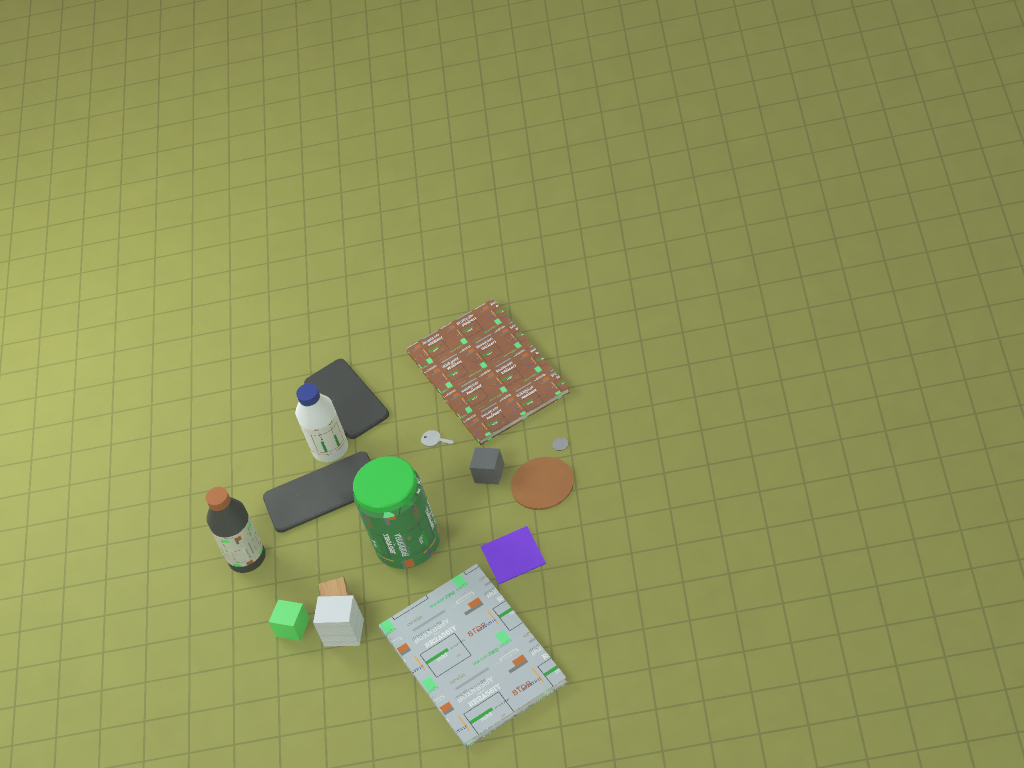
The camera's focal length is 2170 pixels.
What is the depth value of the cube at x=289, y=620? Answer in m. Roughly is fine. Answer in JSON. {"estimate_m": 2.8}
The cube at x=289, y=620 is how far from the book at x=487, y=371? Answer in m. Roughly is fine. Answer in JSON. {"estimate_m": 0.5}
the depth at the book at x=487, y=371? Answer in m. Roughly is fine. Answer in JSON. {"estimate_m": 3.1}
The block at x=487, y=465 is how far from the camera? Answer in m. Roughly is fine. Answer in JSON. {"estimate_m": 2.9}
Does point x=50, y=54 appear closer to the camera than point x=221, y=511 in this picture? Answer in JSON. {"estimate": false}
